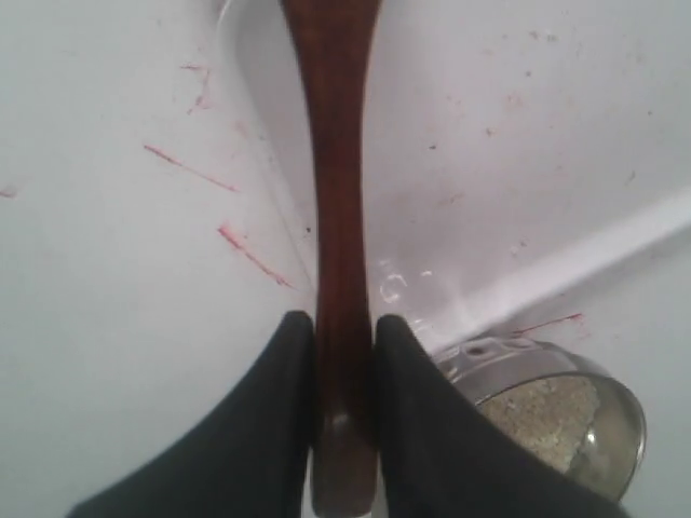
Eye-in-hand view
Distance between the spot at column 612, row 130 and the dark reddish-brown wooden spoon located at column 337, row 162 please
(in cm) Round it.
23
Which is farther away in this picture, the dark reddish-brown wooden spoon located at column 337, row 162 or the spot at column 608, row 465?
spot at column 608, row 465
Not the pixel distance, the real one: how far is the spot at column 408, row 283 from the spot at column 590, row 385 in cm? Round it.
10
